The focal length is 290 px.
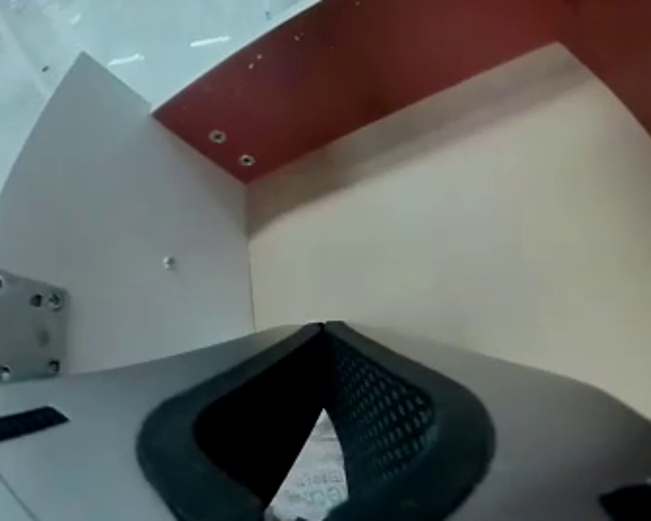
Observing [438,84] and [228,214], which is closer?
[438,84]

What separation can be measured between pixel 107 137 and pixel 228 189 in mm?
92

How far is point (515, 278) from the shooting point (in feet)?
0.443

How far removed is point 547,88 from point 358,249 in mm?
156

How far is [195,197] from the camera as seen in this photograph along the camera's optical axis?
177 millimetres

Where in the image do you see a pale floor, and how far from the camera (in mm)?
[533,240], 132 mm

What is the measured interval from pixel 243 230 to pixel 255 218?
12 mm

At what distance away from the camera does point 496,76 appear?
14.7cm

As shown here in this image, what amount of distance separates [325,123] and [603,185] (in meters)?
0.170

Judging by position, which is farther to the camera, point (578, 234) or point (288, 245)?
point (288, 245)

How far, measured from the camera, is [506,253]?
138 millimetres

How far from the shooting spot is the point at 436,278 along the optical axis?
15.3cm

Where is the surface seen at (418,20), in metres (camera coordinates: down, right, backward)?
(-0.125, 0.051, -0.117)

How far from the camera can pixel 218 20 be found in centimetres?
109.3

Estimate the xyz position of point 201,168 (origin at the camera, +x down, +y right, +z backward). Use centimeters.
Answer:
(-6.0, -8.7, -18.6)

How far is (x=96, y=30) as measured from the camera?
1.196 metres

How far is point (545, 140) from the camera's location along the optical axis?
13.2cm
